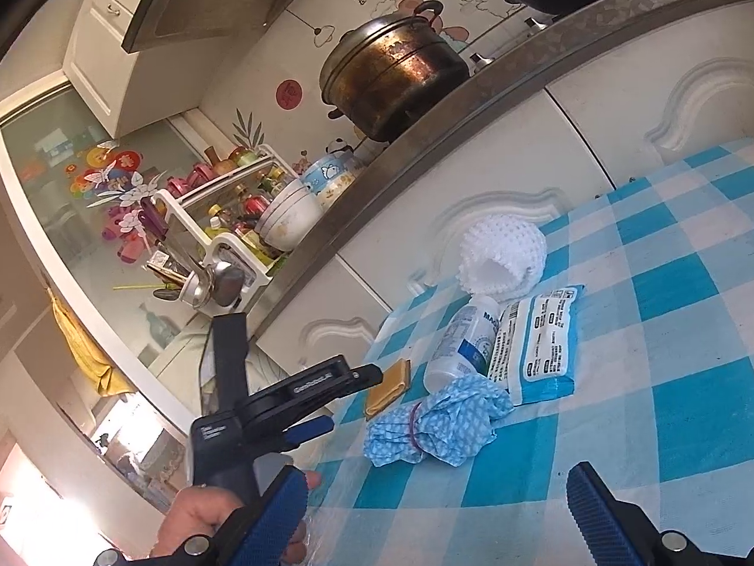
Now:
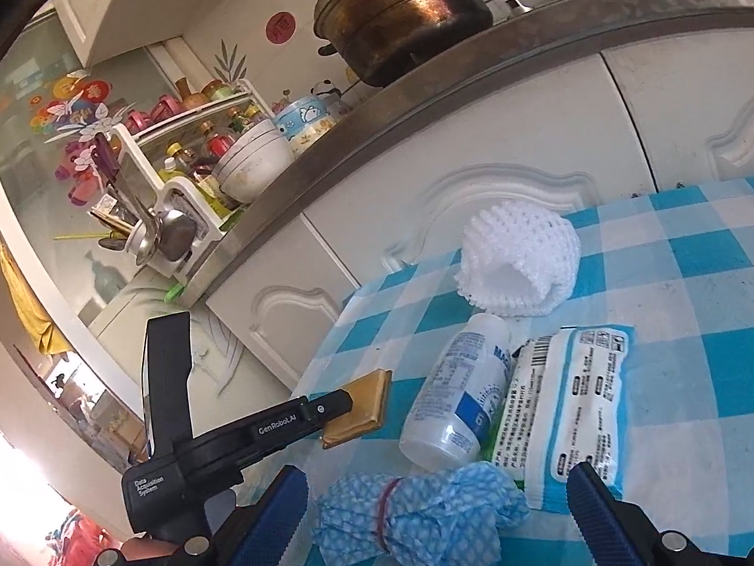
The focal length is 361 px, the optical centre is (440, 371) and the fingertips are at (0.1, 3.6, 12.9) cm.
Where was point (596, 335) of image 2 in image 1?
[553, 292]
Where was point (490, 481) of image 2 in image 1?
[481, 382]
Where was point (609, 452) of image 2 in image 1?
[560, 355]
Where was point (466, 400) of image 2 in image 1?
[465, 344]
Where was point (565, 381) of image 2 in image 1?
[530, 322]
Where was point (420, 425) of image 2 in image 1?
[435, 362]
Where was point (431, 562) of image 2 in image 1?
[445, 438]
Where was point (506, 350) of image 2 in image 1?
[494, 316]
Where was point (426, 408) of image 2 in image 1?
[438, 352]
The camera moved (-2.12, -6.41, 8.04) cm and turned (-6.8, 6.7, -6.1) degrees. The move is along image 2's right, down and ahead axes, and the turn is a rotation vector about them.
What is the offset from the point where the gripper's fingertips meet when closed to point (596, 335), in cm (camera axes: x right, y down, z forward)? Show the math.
In image 1: (553, 292)
Lens distortion: small
Corrected for the turn = (553, 292) rotated by (6.8, -6.7, 6.1) degrees = (521, 259)
Shift in y = 259 − 335 = -76 px
Pixels from centre = 259 − 371 = -112 px
Depth = (focal length × move down − pixels from centre × move ahead) / shift = (361 × (-6.41) − (-112) × 8.04) / (-76) = (-2314.01 − (-900.48)) / (-76) = -1413.53 / (-76) = 18.6 cm
Right of the camera ≈ 8.6 cm
Down from the camera ≈ -2.0 cm
Offset = (right, down, depth) − fingertips = (8.6, -2.0, 18.6) − (0.1, 3.6, 12.9) = (8.5, -5.6, 5.7) cm
Would closing now pinch that exact spot? no
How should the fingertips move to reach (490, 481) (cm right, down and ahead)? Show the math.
In image 1: (481, 382)
Lens distortion: small
Corrected for the turn = (481, 382) rotated by (6.8, -6.7, 6.1) degrees = (440, 341)
Shift in y = 341 − 481 = -140 px
Pixels from centre = 341 − 371 = -30 px
Depth = (focal length × move down − pixels from centre × move ahead) / shift = (361 × (-6.41) − (-30) × 8.04) / (-140) = (-2314.01 − (-241.2)) / (-140) = -2072.81 / (-140) = 14.8 cm
Right of the camera ≈ 2.1 cm
Down from the camera ≈ 4.7 cm
Offset = (right, down, depth) − fingertips = (2.1, 4.7, 14.8) − (0.1, 3.6, 12.9) = (2.0, 1.1, 1.9) cm
Would closing now pinch that exact spot? no
